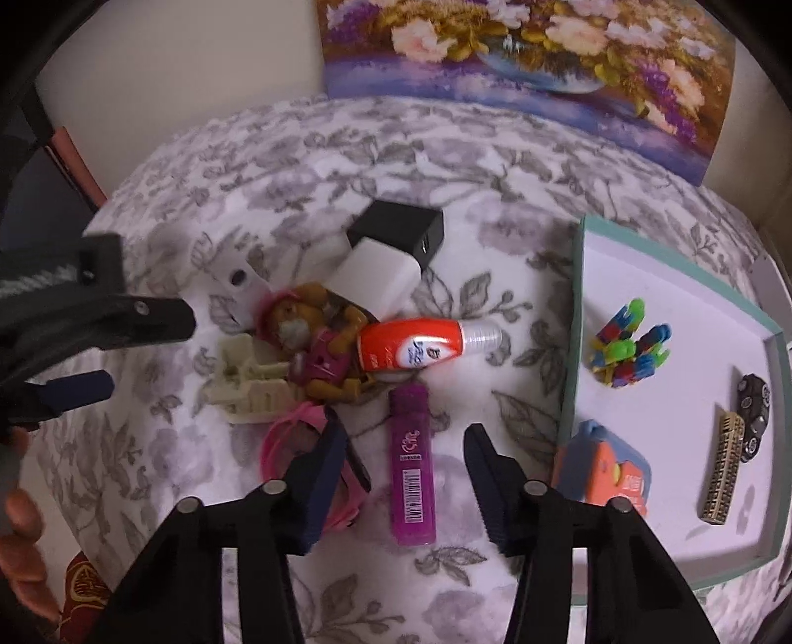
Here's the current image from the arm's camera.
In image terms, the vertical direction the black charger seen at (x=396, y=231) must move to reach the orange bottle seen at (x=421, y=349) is down.
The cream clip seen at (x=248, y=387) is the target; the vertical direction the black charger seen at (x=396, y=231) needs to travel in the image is down.
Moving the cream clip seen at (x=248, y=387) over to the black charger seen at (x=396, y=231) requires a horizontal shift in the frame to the right.
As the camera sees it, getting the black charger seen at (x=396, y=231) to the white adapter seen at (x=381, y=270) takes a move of 8 millimetres to the left, 27 millimetres down and 9 millimetres back.
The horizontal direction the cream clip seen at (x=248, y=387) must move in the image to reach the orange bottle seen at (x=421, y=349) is right.
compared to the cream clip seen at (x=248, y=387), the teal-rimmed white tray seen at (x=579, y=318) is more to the right in this shot.
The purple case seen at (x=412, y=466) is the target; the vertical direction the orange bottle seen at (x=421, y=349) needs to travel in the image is down.
